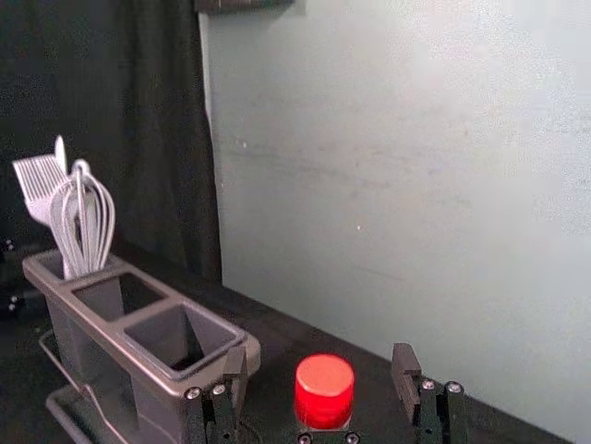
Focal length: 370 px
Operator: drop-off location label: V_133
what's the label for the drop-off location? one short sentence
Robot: The drop-off location label is V_133.
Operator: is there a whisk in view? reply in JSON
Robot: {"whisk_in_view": true}
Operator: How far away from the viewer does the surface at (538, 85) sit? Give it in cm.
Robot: About 53.1 cm.
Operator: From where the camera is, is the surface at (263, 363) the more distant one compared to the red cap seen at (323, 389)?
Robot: yes
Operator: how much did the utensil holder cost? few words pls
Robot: Can't tell from a photo.
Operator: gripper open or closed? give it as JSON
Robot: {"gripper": "open"}
